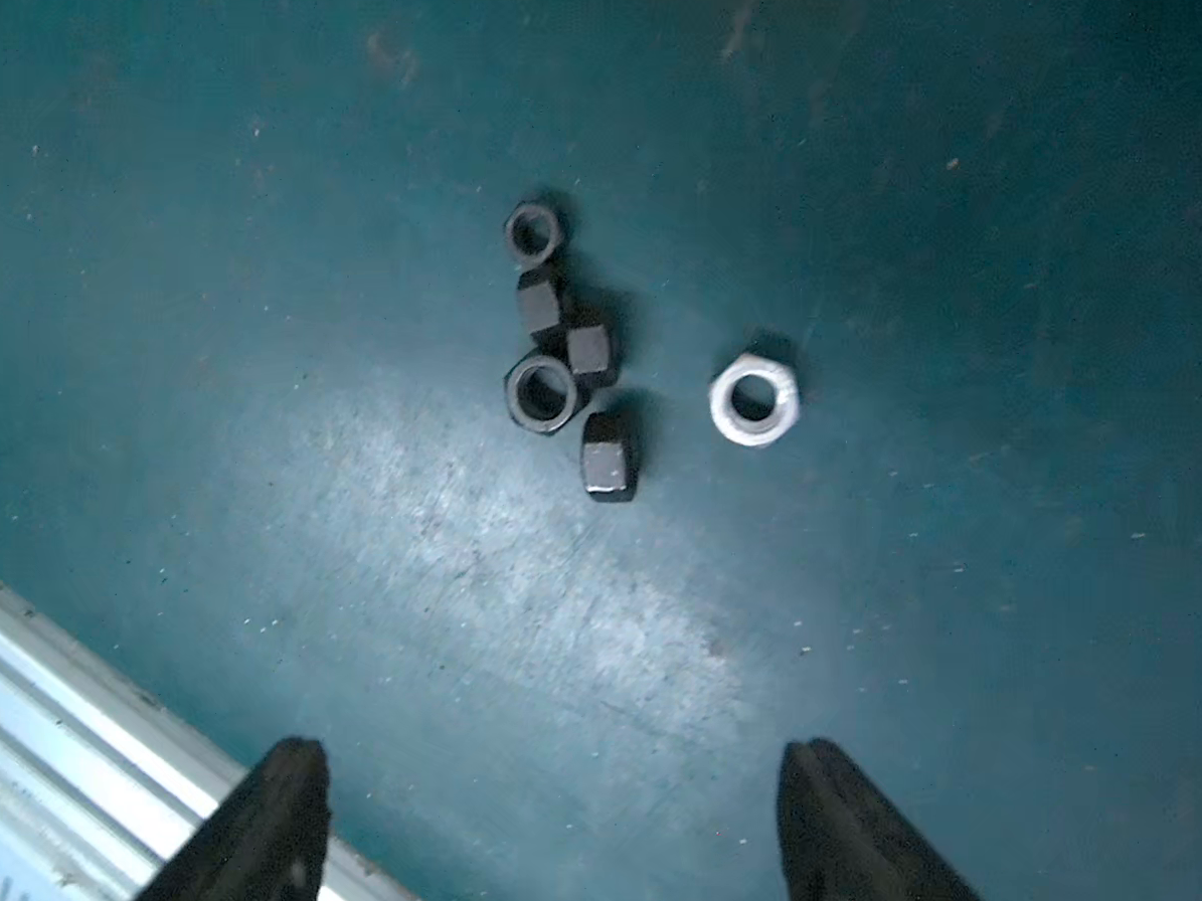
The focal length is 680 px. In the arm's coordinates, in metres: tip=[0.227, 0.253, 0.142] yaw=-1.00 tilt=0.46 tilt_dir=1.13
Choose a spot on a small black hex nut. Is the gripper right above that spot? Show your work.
Small black hex nut: pixel (609, 464)
Where the gripper would land: (639, 538)
Offset right in the picture: about -0.008 m
Offset up in the picture: about 0.025 m
Picture right, in the arm's axes = (cos(yaw), sin(yaw)) = (cos(-1.00), sin(-1.00)) = (0.540, -0.841)
Picture up, in the arm's axes = (-sin(yaw), cos(yaw)) = (0.841, 0.540)
Move = offset right * picture right + offset up * picture up = -0.008 * (0.540, -0.841) + 0.025 * (0.841, 0.540) = (0.017, 0.020) m
Target = tip + move = (0.227, 0.253) + (0.017, 0.020) = (0.244, 0.273) m
Distance to move = sqrt(0.017^2 + 0.020^2) = 0.026 m
Lined up (within 0.02 m)? 0.026 >= 0.02, so no
